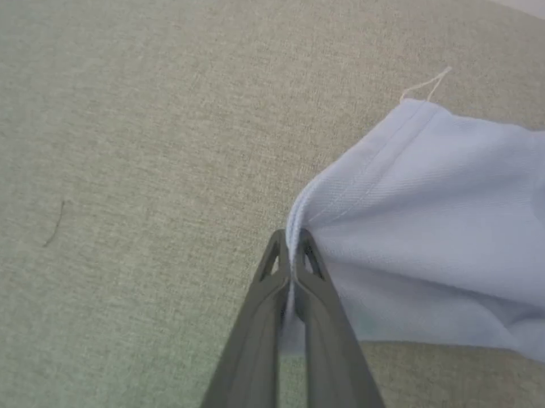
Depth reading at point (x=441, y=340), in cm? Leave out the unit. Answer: 10.8
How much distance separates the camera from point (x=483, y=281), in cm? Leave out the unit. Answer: 10.6
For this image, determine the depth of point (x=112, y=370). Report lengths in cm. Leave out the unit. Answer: 11.1
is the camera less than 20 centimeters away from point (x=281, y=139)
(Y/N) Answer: Y
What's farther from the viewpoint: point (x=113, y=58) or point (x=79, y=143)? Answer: point (x=113, y=58)
